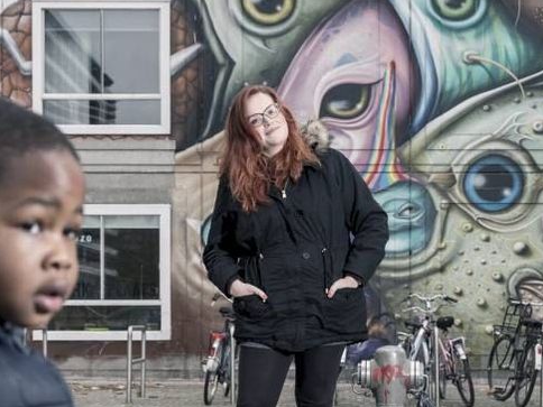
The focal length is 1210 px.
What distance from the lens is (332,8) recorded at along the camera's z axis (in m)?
18.1

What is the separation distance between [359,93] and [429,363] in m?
5.84

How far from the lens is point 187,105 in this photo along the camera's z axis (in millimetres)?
18132

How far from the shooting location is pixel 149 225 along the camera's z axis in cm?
1802

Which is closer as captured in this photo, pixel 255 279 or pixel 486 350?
pixel 255 279

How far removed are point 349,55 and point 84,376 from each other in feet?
20.0

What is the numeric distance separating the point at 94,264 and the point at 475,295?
563cm

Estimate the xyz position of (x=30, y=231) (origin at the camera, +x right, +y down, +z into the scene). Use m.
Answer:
(-0.35, 0.04, 1.76)

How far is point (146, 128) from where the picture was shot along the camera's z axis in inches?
714

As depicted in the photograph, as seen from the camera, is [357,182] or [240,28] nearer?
[357,182]

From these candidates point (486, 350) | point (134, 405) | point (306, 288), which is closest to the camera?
point (306, 288)

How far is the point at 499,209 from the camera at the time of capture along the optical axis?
1786cm

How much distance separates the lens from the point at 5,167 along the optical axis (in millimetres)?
1772

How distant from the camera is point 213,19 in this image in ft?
59.6

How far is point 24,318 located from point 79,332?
16.4 m

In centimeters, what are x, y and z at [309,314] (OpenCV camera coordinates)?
(16, 47, 519)

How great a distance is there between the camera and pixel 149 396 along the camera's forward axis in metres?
15.7

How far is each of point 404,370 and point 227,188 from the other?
1.13m

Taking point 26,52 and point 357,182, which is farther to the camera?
point 26,52

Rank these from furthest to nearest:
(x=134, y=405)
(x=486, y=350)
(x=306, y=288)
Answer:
(x=486, y=350), (x=134, y=405), (x=306, y=288)

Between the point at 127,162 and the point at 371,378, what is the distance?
13024 millimetres

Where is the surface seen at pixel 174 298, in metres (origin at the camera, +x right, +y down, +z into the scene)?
(-1.42, 1.40, 17.92)

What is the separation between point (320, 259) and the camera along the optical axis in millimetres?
5294
